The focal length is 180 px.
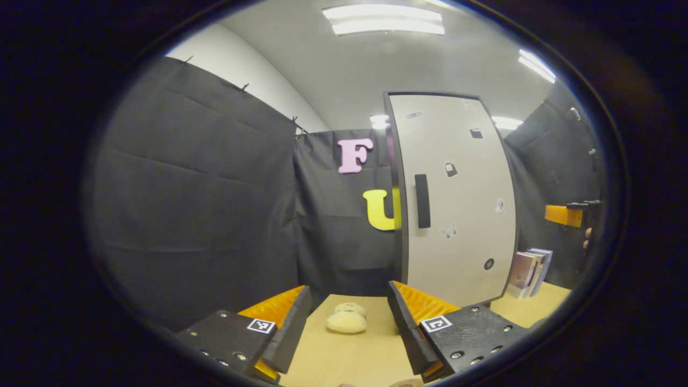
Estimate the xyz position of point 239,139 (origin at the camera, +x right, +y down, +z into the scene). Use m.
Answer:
(-0.648, -0.403, 0.882)

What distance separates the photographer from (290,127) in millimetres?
1441

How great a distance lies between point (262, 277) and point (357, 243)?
2.255ft

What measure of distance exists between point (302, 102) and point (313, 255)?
2.886 meters

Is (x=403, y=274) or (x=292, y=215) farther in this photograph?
(x=292, y=215)

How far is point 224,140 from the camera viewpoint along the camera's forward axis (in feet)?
2.510

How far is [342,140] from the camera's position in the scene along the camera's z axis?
1.518 metres

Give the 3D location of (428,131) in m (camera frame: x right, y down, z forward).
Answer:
(0.255, -0.222, 0.441)

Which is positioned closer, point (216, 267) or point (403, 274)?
point (403, 274)

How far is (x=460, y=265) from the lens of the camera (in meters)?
0.332

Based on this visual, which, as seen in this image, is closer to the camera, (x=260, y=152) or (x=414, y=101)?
(x=414, y=101)

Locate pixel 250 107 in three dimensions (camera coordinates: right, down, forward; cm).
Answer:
(-67.2, -72.7, 94.9)

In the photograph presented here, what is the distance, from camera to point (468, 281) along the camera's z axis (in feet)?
1.009

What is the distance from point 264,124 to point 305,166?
0.521 meters

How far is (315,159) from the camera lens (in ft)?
4.811

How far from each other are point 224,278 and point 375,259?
0.950 metres

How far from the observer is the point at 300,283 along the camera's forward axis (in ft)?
3.720

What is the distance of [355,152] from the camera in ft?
4.830

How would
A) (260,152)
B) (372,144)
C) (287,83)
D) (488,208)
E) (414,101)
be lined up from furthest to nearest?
(287,83) → (372,144) → (260,152) → (414,101) → (488,208)

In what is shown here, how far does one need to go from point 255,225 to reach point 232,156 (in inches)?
19.18

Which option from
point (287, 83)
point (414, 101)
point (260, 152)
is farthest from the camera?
point (287, 83)

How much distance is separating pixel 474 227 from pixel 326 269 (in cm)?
104.9

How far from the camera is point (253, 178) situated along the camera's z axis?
0.977 metres
